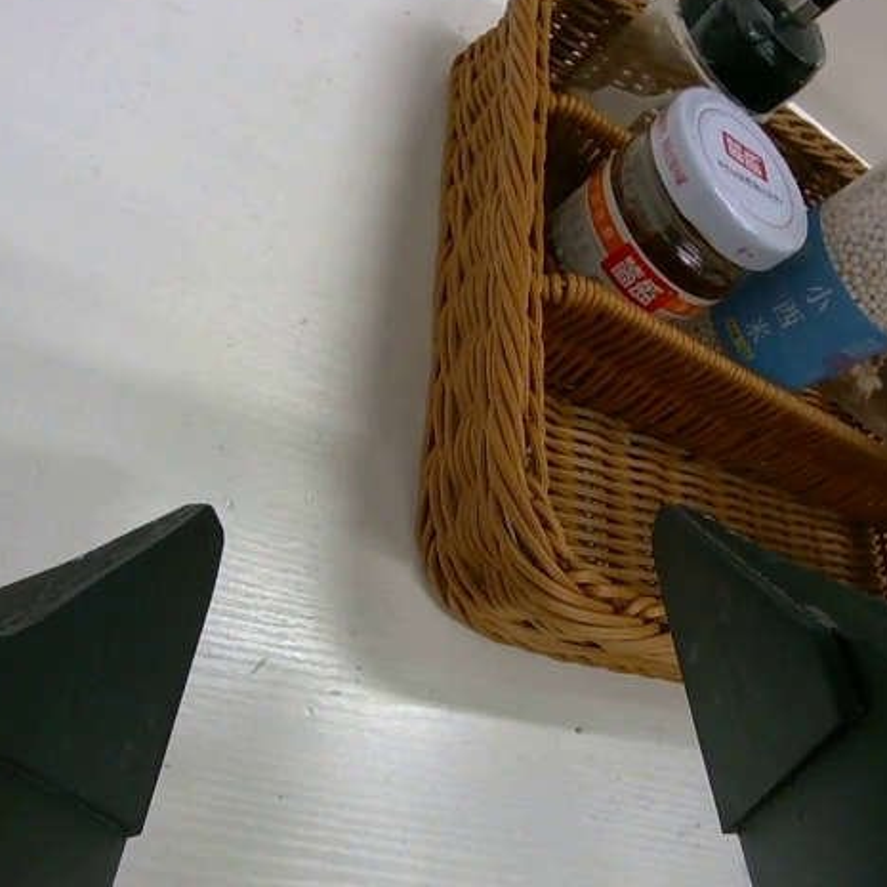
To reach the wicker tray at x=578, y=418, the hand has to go right.
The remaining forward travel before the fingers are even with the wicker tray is 10.8 cm.
